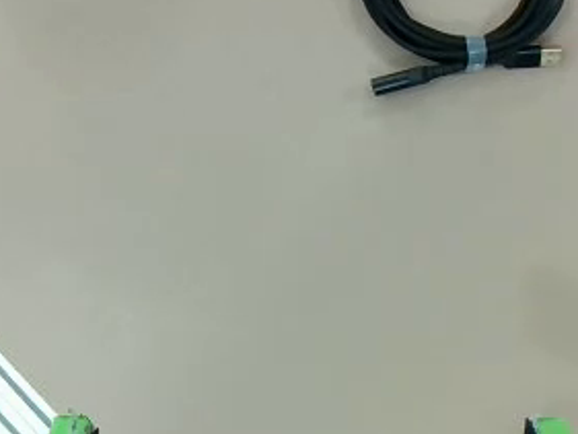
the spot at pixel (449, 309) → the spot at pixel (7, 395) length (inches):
15
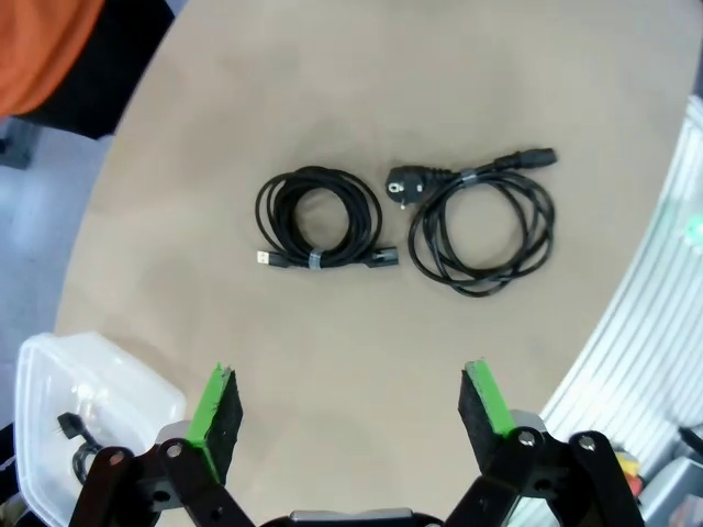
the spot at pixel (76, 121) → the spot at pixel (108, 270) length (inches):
13
